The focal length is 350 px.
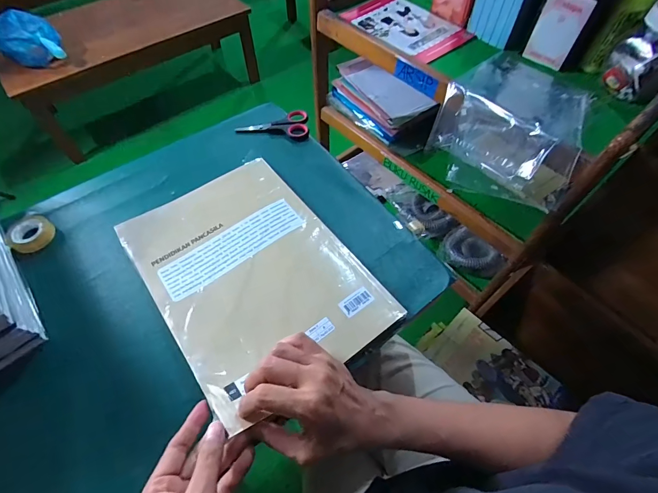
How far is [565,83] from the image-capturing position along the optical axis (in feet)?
2.478

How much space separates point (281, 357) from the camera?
12.18 inches

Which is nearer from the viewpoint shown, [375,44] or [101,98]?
[375,44]

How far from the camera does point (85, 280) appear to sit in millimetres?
416

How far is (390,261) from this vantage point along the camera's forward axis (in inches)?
16.76

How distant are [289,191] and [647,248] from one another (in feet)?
2.239

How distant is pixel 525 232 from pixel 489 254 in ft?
0.902

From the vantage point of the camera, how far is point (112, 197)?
1.559 ft

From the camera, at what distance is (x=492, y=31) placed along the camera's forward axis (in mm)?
768

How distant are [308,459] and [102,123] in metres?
1.775

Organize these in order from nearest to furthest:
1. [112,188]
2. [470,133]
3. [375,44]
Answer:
[112,188]
[470,133]
[375,44]

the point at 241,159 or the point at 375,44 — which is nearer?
the point at 241,159

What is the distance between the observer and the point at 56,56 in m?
1.186

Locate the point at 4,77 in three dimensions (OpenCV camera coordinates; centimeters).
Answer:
(-112.0, -58.3, 122.1)

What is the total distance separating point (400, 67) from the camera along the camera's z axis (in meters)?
0.749

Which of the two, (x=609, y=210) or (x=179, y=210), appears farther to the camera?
(x=609, y=210)

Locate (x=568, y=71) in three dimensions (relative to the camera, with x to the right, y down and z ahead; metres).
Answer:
(0.506, -0.369, 0.747)

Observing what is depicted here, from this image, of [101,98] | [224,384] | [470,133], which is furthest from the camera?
[101,98]

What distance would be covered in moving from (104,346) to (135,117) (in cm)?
162.3

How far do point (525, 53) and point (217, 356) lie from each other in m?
0.850

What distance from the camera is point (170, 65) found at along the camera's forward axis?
5.365ft

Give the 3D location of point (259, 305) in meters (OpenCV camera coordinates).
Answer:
(-0.076, 0.064, 0.384)

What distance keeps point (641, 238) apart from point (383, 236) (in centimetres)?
56.0
